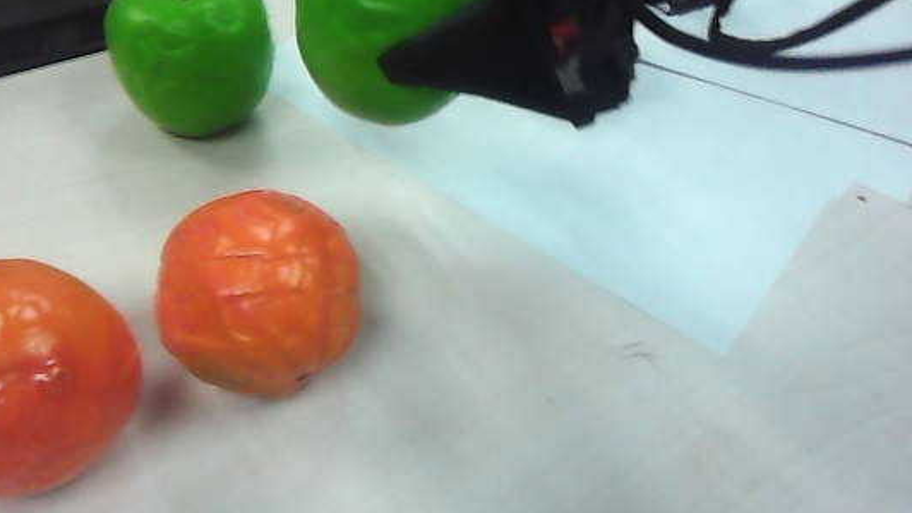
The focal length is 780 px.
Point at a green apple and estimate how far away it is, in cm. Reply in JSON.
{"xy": [186, 26], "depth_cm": 35.2}
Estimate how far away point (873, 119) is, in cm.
44.8
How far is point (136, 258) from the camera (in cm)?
34.9
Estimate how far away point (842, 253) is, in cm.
37.7
